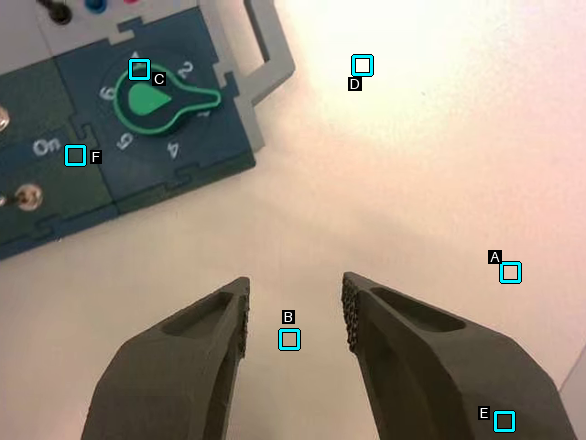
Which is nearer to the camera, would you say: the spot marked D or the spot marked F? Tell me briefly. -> The spot marked F is closer.
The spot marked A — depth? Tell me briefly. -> Depth: 394 mm.
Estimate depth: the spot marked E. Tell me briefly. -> I'd estimate 72 mm.
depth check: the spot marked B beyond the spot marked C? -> Yes
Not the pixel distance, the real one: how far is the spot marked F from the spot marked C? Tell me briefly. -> roughly 73 mm
